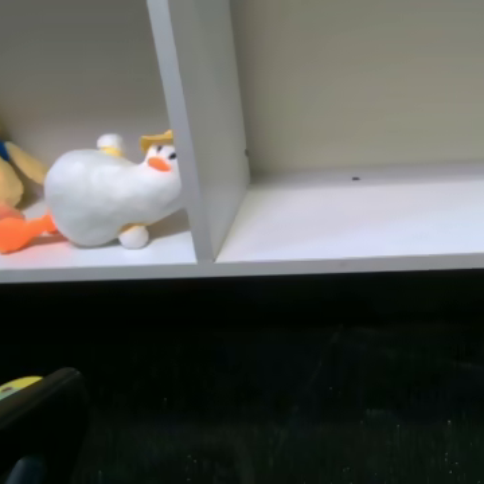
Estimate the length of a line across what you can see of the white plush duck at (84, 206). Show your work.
Physical size ≈ 7.5 cm
Edges: (81, 149), (87, 245)
Apparent size = √((87 − 81)² + (245 − 149)²) = 96 px
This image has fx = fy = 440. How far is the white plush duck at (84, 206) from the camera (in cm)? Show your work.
Depth = focal length × physical size ÷ apparent size = 440 × 7.5 ÷ 96 = 34.4 cm
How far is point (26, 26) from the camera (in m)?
0.411
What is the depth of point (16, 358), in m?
0.379
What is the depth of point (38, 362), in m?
0.371
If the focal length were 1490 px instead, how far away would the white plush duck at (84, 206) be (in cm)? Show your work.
Depth = focal length × physical size ÷ apparent size = 1490 × 7.5 ÷ 96 = 116.4 cm
